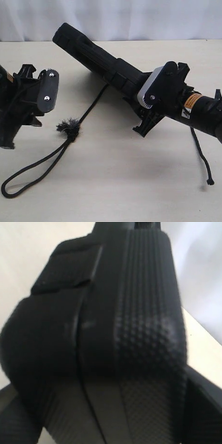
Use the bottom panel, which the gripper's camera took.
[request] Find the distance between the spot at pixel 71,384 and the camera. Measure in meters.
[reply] Maybe 0.068 meters.
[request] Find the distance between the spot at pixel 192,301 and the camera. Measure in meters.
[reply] Maybe 0.508 meters.
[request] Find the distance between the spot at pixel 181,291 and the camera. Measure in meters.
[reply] Maybe 0.518 meters.
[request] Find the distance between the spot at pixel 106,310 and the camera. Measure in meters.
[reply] Maybe 0.063 meters.
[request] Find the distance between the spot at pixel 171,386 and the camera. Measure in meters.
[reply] Maybe 0.069 meters.
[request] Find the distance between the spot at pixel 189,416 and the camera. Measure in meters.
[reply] Maybe 0.091 meters.
